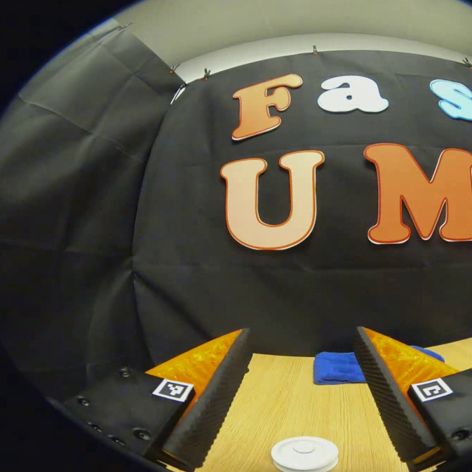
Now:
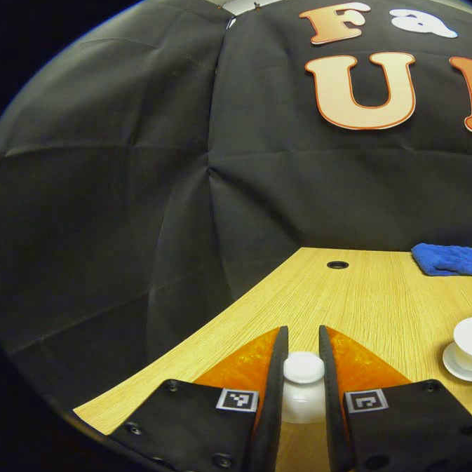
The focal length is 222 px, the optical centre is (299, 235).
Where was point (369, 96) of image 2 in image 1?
[273, 211]
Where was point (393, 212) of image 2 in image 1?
[292, 326]
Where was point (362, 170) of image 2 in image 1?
[261, 288]
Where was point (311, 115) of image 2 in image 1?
[222, 229]
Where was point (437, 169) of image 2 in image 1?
[336, 285]
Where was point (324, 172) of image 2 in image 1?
[227, 287]
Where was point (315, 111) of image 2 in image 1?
[224, 226]
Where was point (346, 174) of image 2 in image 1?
[246, 291]
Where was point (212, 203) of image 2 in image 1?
[137, 302]
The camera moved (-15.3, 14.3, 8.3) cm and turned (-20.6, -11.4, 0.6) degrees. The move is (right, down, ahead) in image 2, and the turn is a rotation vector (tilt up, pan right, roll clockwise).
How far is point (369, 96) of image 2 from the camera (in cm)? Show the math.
Same point in image 1: (273, 211)
Lens distortion: too large to triangulate
Estimated depth ≈ 49.2 cm
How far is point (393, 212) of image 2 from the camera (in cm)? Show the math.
Same point in image 1: (292, 326)
Lens distortion: too large to triangulate
Estimated depth ≈ 57.4 cm
